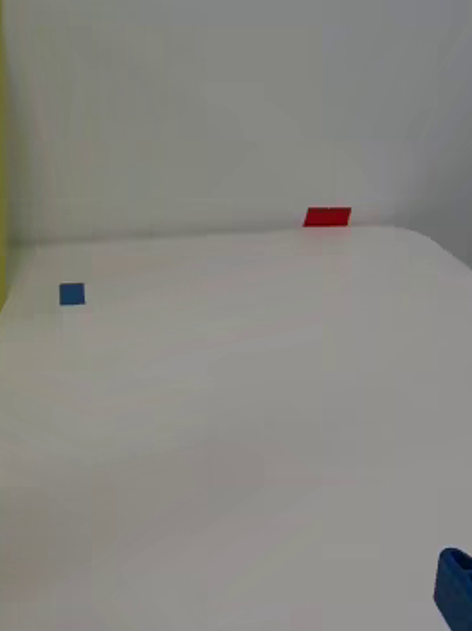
Input: What's the distance to the surface at [89, 329] from the camera position, in m?
Output: 0.487 m
Input: In this image, which is closer: the surface at [56, 291] or the surface at [4, 516]?
Output: the surface at [4, 516]
Input: How far from the surface at [56, 291] is the surface at [89, 329], in m?
Output: 0.068 m
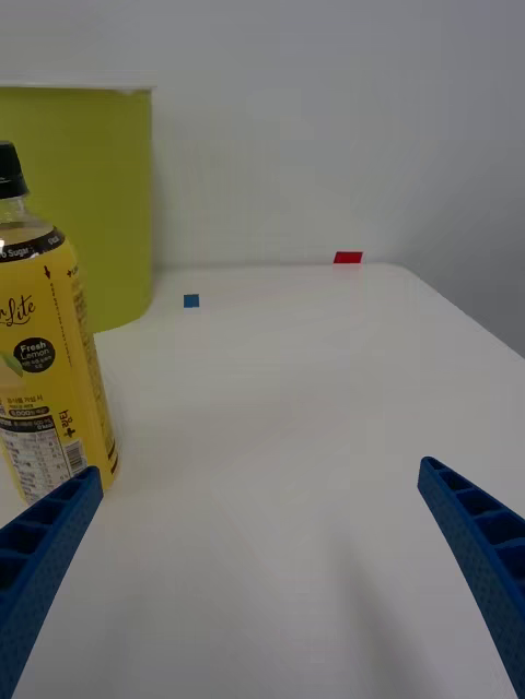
Input: What's the distance to the light green bin at pixel [76, 197] from the camera position, in m?
Output: 0.374 m
Input: In this image, which is closer: the bottle at pixel [44, 371] or the surface at [467, 445]?
Output: the bottle at pixel [44, 371]
Input: How far from the bottle at pixel [44, 371] is the light green bin at pixel [76, 197], in m?
Output: 0.224 m
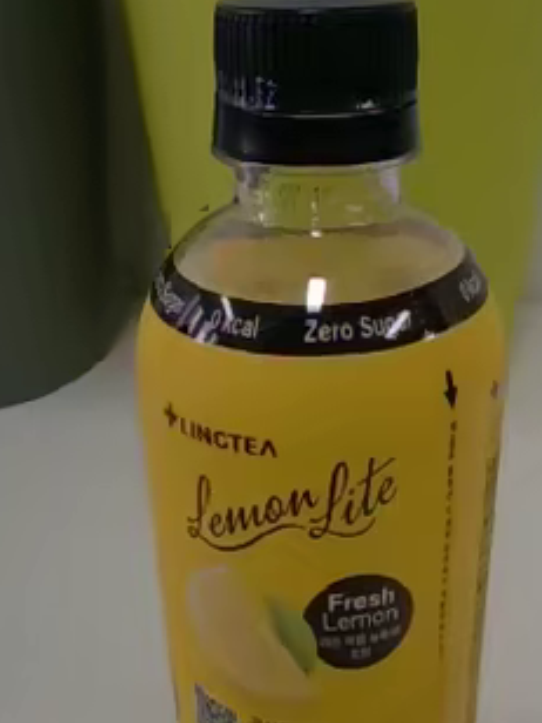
Input: What's the distance to the PET bottle at pixel [322, 550] from the camera position, in m?
Output: 0.139 m
Input: In this image, which is closer: the surface at [317, 618] or the surface at [369, 88]?
Output: the surface at [369, 88]
Input: How far from the PET bottle at pixel [322, 550] is the surface at [334, 315], in m?
Output: 0.036 m
